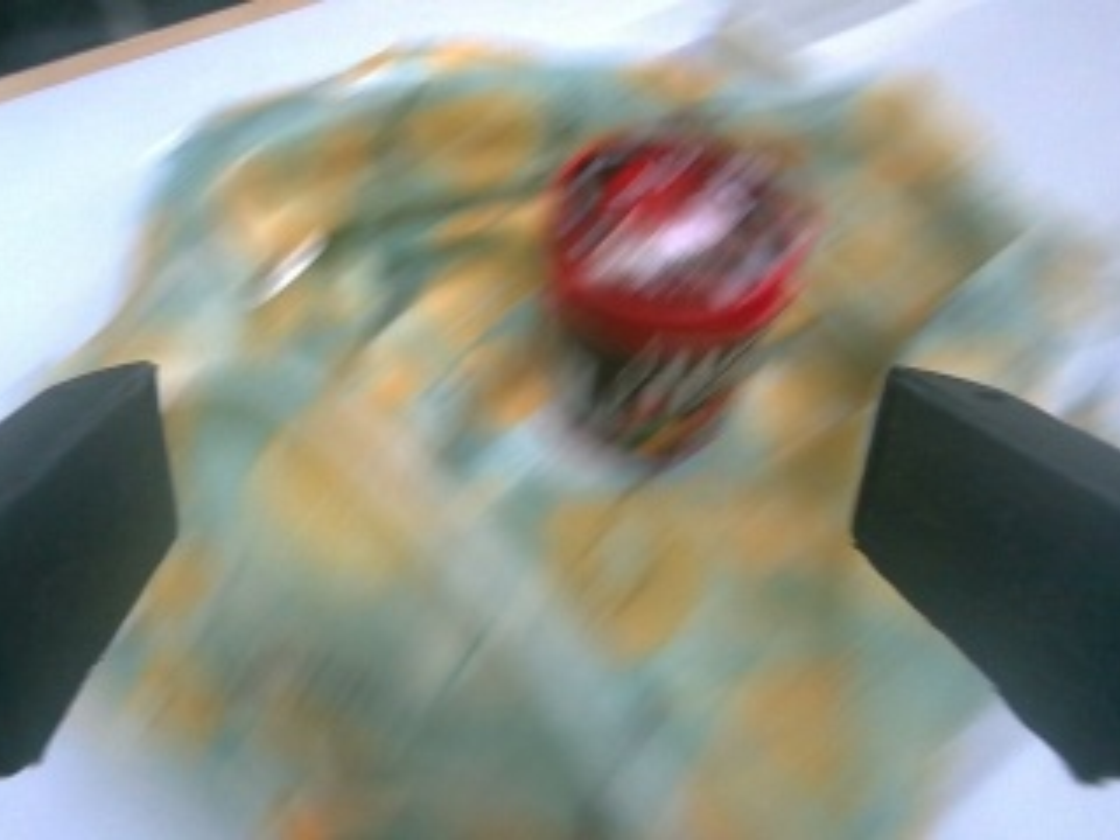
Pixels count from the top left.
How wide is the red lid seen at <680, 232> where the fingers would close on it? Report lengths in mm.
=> Looks like 62 mm.
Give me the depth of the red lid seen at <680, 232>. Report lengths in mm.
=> 188 mm from the camera.
